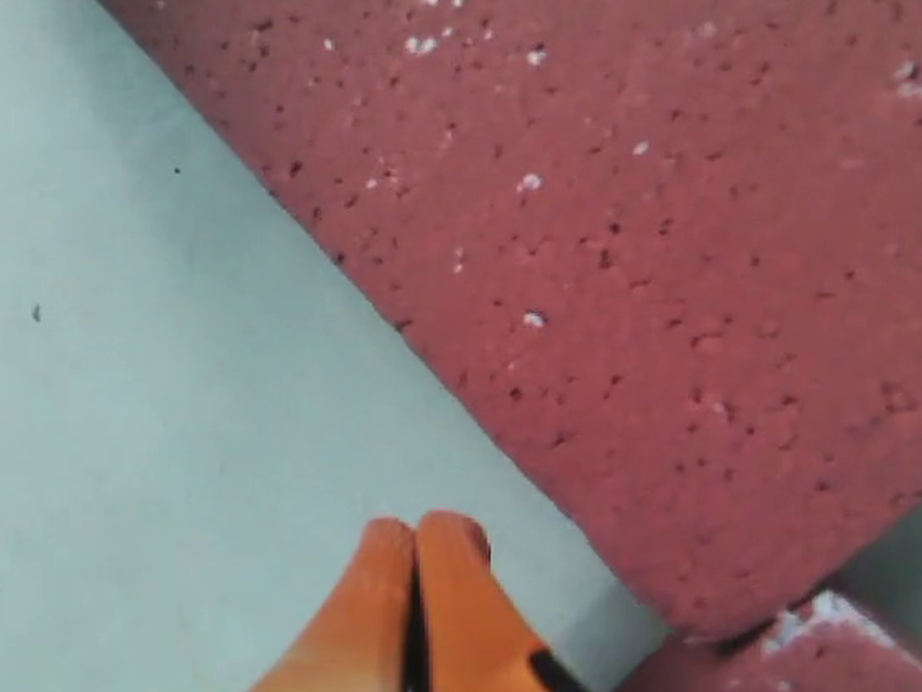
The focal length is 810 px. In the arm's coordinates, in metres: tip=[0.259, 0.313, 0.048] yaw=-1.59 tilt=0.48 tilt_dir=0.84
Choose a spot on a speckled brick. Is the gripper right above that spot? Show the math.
Speckled brick: pixel (652, 226)
Going straight down, the gripper lands at: (515, 498)
Offset right in the image ≈ 0.031 m
Offset up in the image ≈ 0.052 m
Image right, in the arm's axes = (cos(yaw), sin(yaw)) = (cos(-1.59), sin(-1.59)) = (-0.019, -1.000)
Image up, in the arm's axes = (-sin(yaw), cos(yaw)) = (1.000, -0.019)
Move = offset right × image right + offset up × image up = 0.031 × (-0.019, -1.000) + 0.052 × (1.000, -0.019) = (0.051, -0.032) m
Goal = tip + move = (0.259, 0.313) + (0.051, -0.032) = (0.310, 0.281) m
Length of the move = √(0.051² + (-0.032)²) = 0.060 m
Lined up (within 0.02 m)? 0.060 ≥ 0.02, so no
